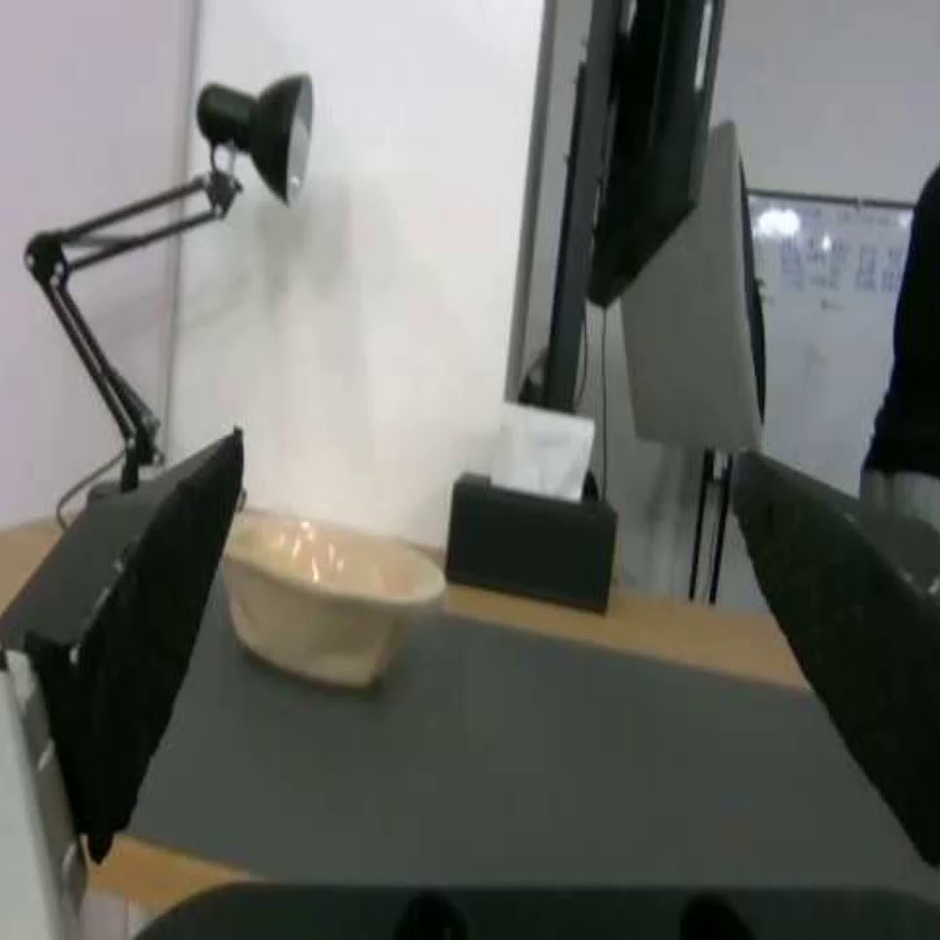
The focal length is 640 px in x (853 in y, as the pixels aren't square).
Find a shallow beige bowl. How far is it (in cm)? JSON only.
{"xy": [329, 597], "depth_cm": 43.2}
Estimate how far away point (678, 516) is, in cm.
302.8
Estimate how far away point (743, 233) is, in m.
1.702
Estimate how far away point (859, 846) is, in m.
0.384
